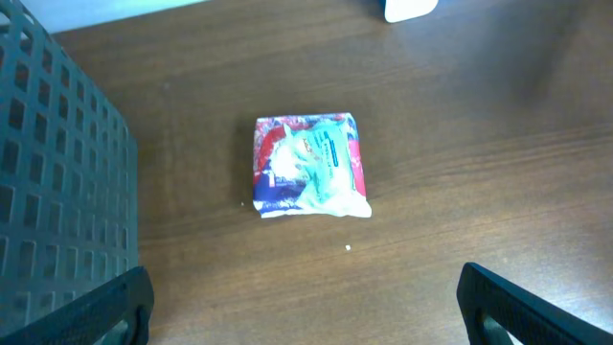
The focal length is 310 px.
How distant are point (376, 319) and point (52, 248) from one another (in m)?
0.33

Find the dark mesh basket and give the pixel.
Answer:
(57, 192)

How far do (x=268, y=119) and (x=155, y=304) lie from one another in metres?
0.27

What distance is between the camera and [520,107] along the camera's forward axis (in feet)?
1.46

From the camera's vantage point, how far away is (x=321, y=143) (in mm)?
363

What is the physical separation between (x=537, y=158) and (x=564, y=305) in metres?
0.18

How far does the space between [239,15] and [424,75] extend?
12.93 inches

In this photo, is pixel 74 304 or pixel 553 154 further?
pixel 553 154

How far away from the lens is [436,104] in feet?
1.49

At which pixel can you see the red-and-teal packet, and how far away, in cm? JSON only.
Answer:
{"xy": [308, 165], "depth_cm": 36.3}

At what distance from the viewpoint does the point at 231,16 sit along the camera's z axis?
539 mm

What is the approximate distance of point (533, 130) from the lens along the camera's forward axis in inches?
16.99

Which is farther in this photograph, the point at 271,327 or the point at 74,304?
the point at 271,327

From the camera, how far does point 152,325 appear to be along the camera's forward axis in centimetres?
37.6

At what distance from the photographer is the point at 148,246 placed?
409 millimetres

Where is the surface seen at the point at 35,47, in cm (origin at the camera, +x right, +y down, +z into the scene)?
(-23.9, -11.1, 27.1)

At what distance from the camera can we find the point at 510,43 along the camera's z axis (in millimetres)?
484

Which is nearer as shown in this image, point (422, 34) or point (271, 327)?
point (271, 327)

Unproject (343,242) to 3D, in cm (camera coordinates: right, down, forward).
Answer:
(4.6, 8.8, 39.6)
